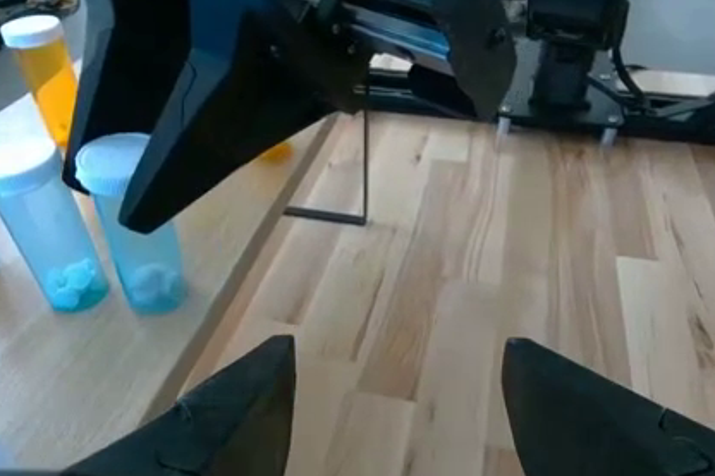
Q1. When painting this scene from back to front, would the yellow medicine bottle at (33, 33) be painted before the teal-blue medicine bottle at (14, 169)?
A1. yes

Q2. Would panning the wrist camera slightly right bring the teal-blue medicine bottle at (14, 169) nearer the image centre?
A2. no

